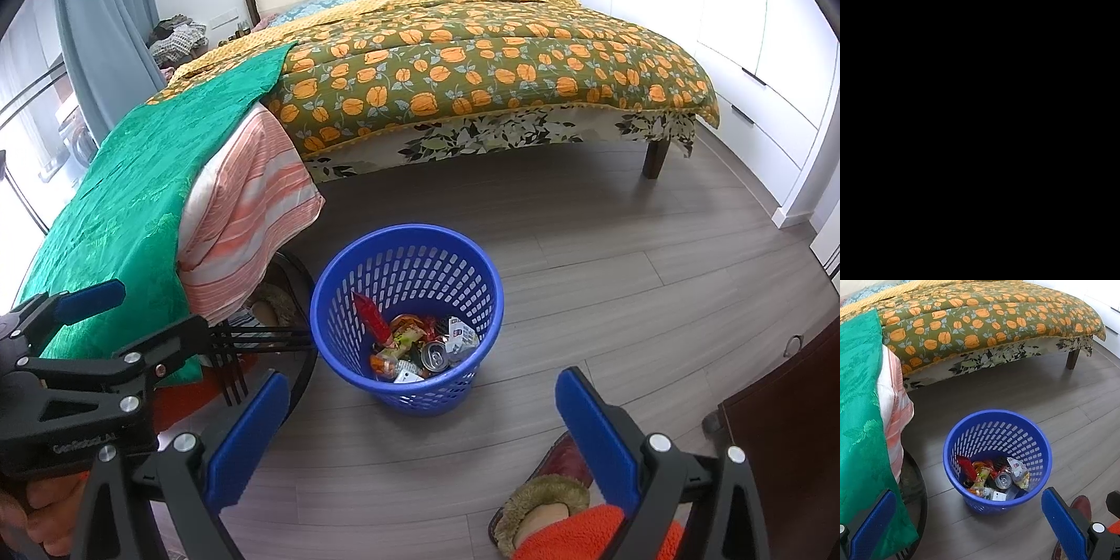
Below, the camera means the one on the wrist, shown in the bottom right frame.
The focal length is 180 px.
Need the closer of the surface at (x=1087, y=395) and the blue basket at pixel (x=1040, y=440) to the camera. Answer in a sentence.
I'd say the blue basket at pixel (x=1040, y=440).

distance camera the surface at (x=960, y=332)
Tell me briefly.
53.6 centimetres from the camera.

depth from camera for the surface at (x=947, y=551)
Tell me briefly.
Roughly 45.0 centimetres from the viewpoint.

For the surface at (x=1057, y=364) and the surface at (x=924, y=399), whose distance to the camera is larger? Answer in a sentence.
The surface at (x=1057, y=364) is deeper.

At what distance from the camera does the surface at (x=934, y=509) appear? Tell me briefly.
54.0 centimetres, roughly.

